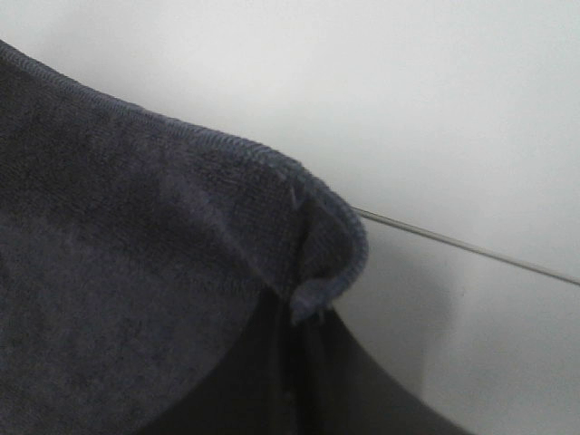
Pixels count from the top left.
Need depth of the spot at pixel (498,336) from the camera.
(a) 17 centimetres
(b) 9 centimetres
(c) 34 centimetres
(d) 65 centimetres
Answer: a
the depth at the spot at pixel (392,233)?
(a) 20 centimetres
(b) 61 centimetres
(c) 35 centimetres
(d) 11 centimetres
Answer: a
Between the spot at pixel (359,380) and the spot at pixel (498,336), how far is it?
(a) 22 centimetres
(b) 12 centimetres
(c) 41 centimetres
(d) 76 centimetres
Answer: b
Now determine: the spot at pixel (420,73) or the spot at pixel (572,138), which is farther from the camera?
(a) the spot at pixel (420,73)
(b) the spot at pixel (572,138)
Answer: a
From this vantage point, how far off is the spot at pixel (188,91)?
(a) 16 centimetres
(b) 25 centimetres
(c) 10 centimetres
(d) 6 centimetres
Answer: b
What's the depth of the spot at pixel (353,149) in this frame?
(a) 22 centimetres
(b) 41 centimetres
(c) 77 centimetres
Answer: a
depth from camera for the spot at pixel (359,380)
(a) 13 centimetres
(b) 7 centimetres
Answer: b
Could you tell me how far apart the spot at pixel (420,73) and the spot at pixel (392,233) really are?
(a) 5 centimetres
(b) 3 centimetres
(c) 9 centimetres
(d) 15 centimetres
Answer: c
